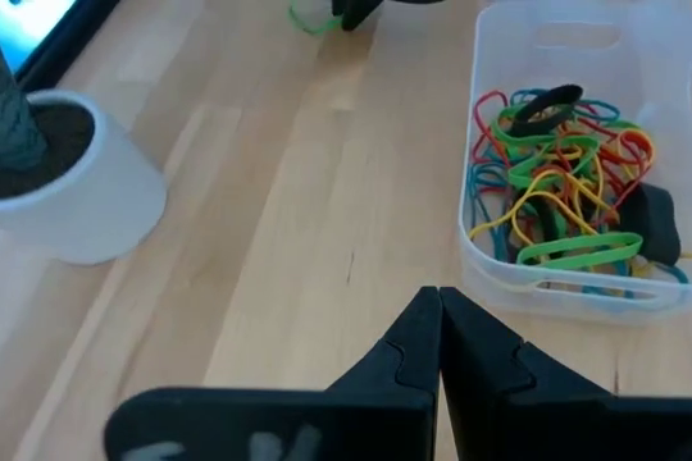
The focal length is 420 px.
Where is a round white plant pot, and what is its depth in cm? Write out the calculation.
Location: (90, 215)
Endpoints: (46, 248), (113, 120)
Span in pixels = √((113 - 46)² + (248 - 120)²) = 144 px
True span ≈ 9.3 cm
Depth = focal length · true span / span in pixels = 420 · 9.3 / 144 = 27.1 cm
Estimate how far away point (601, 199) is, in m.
0.275
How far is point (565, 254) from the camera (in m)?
0.241
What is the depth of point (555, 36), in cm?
29.5
